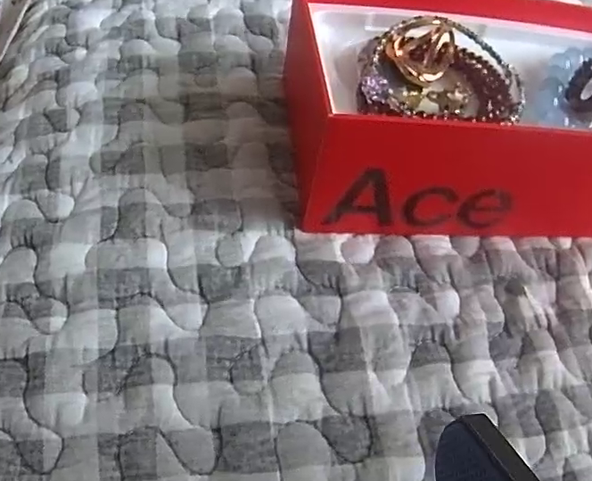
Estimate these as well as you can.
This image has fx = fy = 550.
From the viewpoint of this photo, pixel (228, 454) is 0.186 metres away.
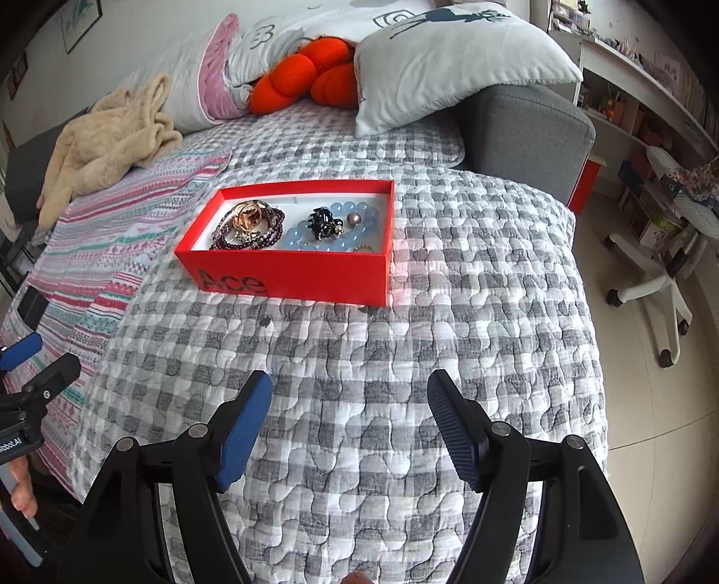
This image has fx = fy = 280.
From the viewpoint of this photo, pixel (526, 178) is 0.331 metres away.
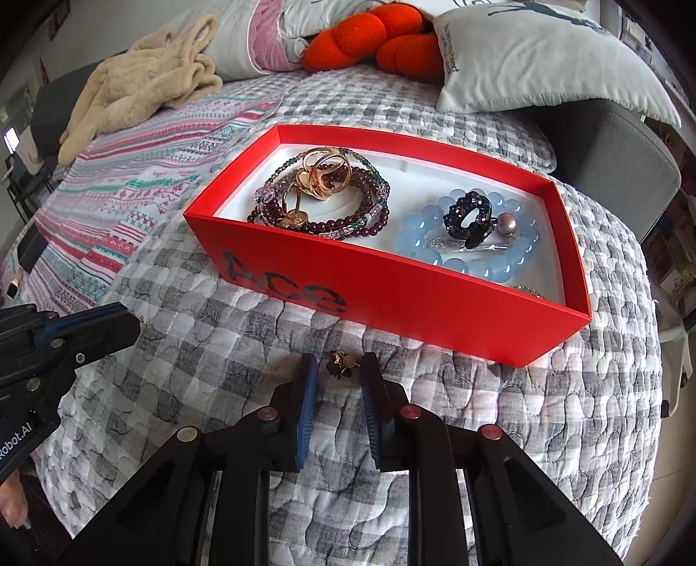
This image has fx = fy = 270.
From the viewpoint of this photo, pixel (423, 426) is 0.070 metres away.
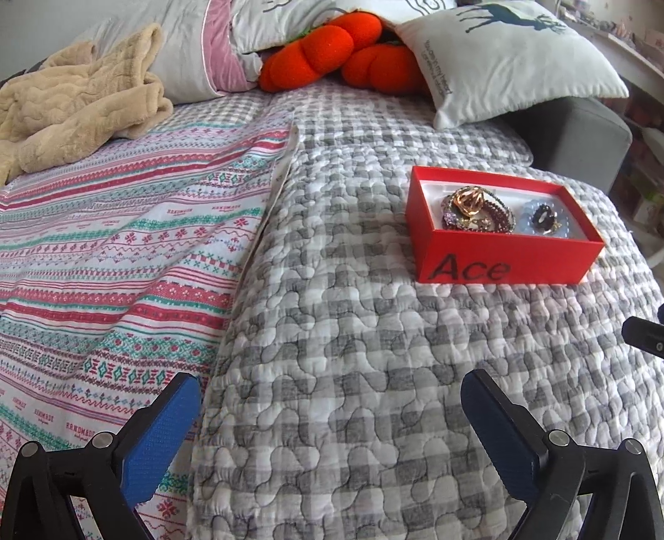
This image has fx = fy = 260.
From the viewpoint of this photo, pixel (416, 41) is 0.491 metres away.
